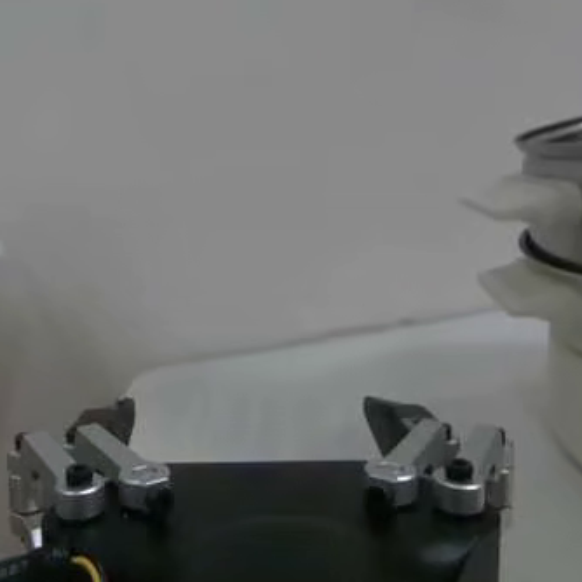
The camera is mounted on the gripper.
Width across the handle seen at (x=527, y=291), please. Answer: 3.1 cm
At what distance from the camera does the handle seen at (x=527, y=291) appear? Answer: 34.6 cm
